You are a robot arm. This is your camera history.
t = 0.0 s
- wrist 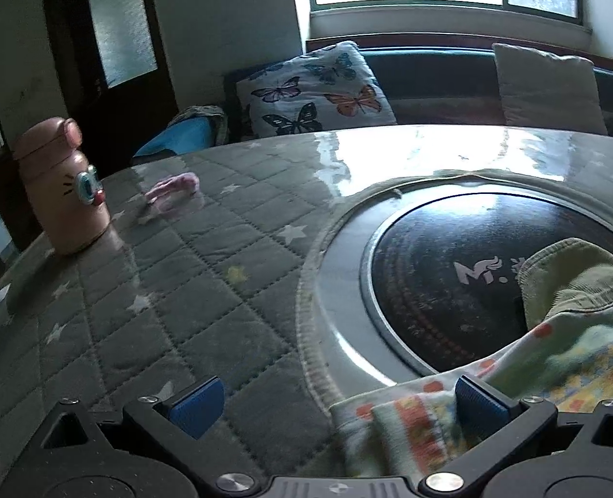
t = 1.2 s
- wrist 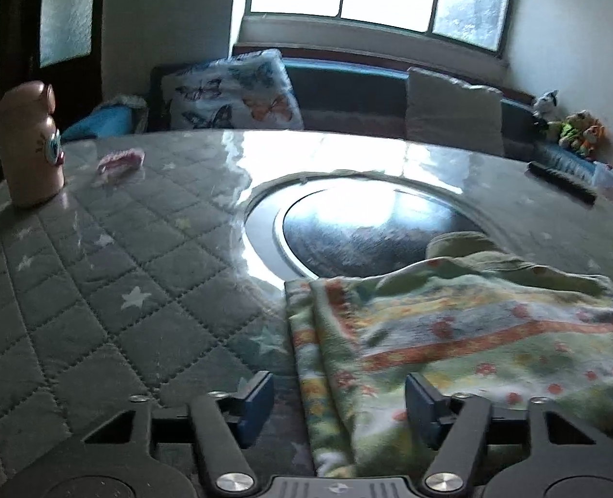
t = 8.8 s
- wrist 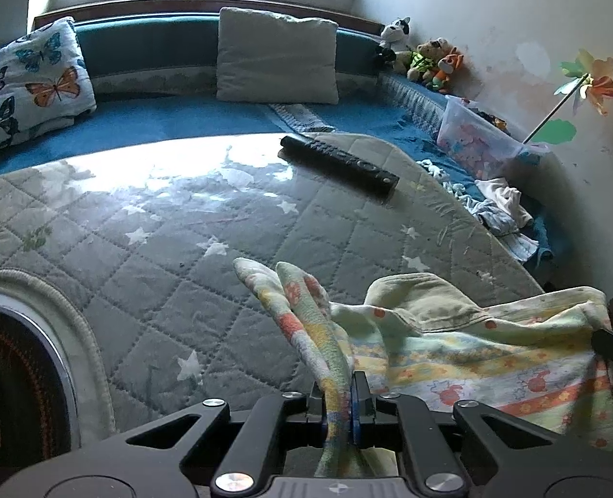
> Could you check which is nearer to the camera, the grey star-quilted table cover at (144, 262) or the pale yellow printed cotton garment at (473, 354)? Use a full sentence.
Between the grey star-quilted table cover at (144, 262) and the pale yellow printed cotton garment at (473, 354), the one that comes first in depth is the pale yellow printed cotton garment.
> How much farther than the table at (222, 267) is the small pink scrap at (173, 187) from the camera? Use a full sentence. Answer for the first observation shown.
Measured from the camera, the small pink scrap at (173, 187) sits behind the table at (222, 267) by 13.3 cm.
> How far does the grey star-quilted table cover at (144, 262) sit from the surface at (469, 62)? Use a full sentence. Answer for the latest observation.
The surface at (469, 62) and the grey star-quilted table cover at (144, 262) are 184.9 cm apart.
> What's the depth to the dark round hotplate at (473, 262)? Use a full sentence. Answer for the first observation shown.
Seen from the camera, the dark round hotplate at (473, 262) lies at a depth of 23.2 cm.
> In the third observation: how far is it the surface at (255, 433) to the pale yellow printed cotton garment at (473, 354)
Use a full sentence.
The vector from the surface at (255, 433) to the pale yellow printed cotton garment at (473, 354) has a length of 19.9 cm.
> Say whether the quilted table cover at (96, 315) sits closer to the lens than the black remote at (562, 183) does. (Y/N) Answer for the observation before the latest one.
Y.
